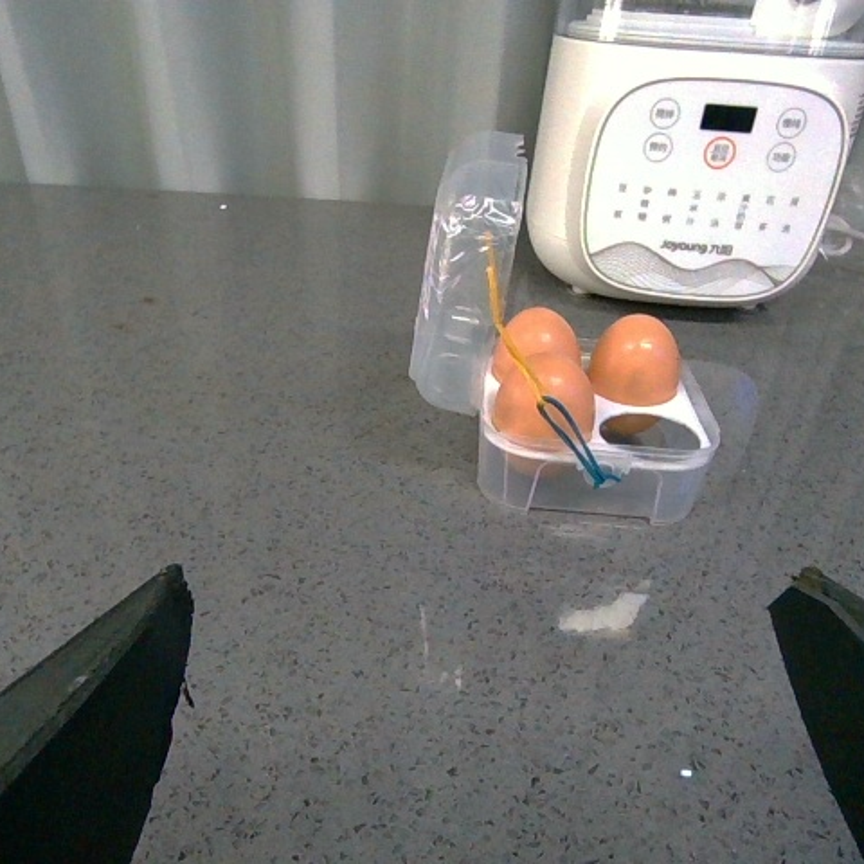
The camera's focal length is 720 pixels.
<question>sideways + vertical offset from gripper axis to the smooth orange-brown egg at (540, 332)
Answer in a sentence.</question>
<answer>The alignment correction needed for the smooth orange-brown egg at (540, 332) in the tool frame is 46mm right and 48mm down.</answer>
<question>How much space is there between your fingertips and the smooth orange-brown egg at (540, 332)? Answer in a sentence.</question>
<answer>Right now, the smooth orange-brown egg at (540, 332) is 234mm from the gripper tips.</answer>
